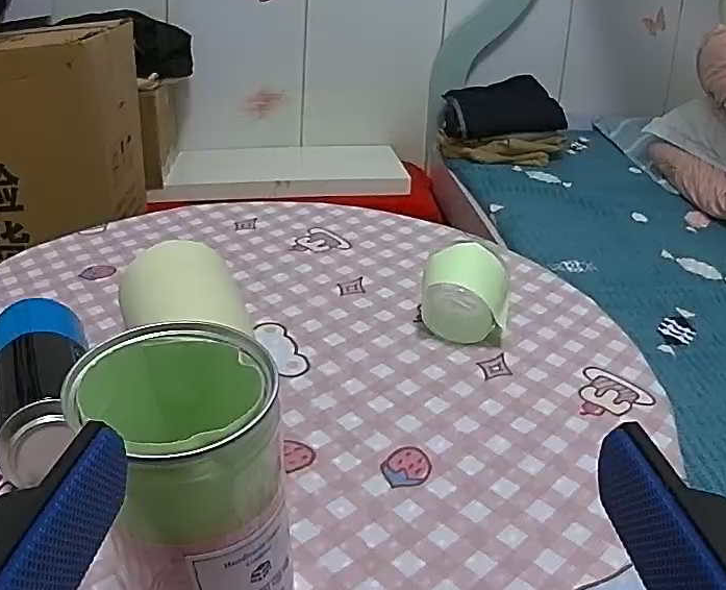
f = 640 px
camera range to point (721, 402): 32 inches
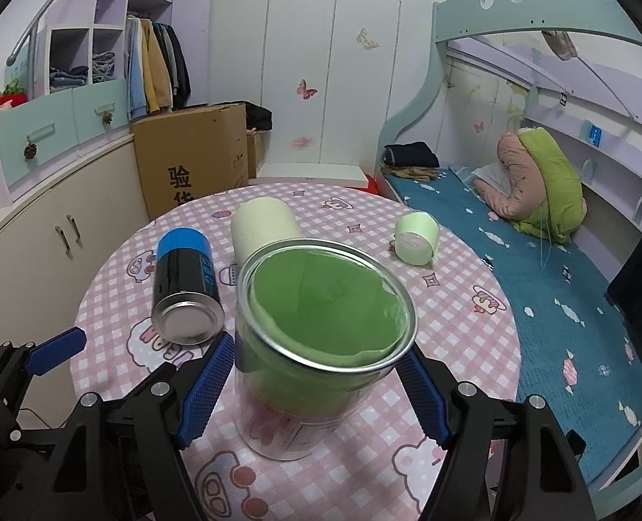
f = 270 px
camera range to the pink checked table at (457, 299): 12 inches
